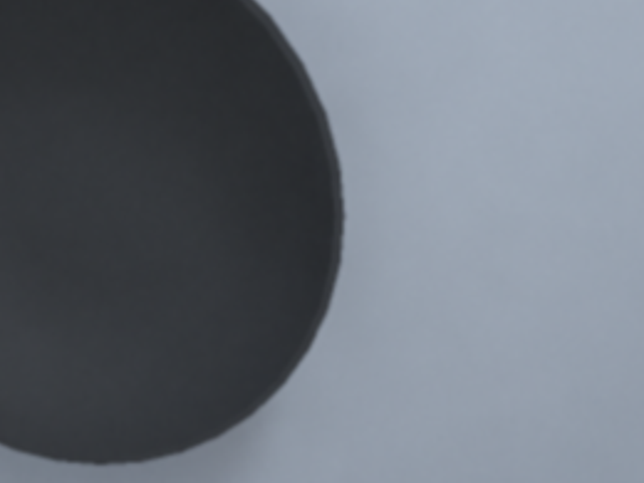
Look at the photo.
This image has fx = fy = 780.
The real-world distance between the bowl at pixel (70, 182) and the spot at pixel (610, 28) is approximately 188 millimeters.
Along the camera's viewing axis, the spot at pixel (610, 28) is 269 millimeters out.
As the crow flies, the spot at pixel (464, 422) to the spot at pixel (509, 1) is 149 millimeters.
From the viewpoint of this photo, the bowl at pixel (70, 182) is 281 millimeters away.
